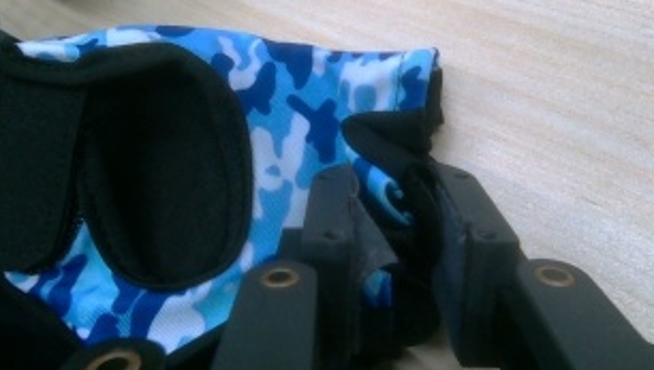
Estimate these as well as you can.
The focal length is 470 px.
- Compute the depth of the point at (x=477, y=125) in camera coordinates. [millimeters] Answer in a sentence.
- The photo places the point at (x=477, y=125) at a depth of 121 mm.
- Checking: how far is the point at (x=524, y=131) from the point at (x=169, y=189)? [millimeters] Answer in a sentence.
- In the real scene, the point at (x=524, y=131) and the point at (x=169, y=189) are separated by 90 mm, point to point.
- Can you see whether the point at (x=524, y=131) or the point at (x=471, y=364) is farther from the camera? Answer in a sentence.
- Comparing the point at (x=524, y=131) with the point at (x=471, y=364), the object at greater depth is the point at (x=524, y=131).
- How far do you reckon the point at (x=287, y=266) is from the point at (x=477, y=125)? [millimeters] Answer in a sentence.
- The segment joining the point at (x=287, y=266) and the point at (x=477, y=125) has a length of 73 mm.
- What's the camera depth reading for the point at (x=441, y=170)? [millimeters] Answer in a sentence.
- The distance from the camera to the point at (x=441, y=170) is 93 mm.
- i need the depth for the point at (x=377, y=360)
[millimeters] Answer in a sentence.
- From the lens, the point at (x=377, y=360) is about 90 mm away.
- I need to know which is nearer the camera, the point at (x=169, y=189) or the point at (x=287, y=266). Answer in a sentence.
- Depth-wise, of the point at (x=169, y=189) and the point at (x=287, y=266), the nearer is the point at (x=287, y=266).
